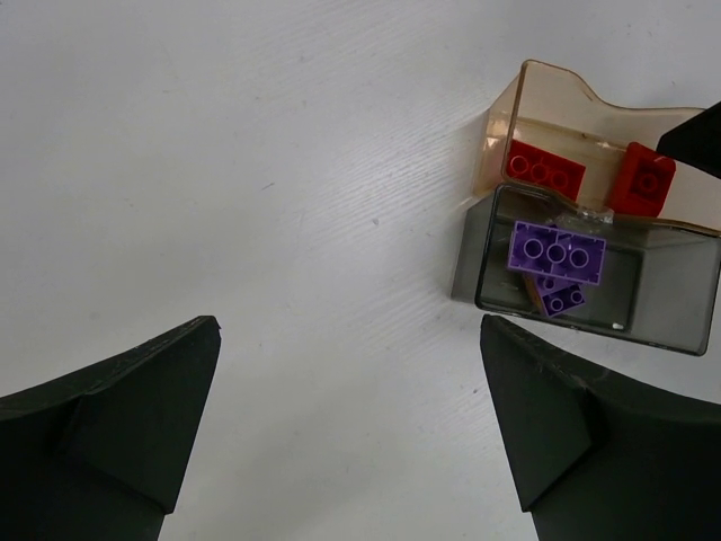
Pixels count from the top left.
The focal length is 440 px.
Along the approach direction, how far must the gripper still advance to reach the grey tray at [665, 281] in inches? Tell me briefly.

The grey tray at [665, 281]: 5.2 in.

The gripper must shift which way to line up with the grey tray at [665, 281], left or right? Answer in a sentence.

I'd say right.

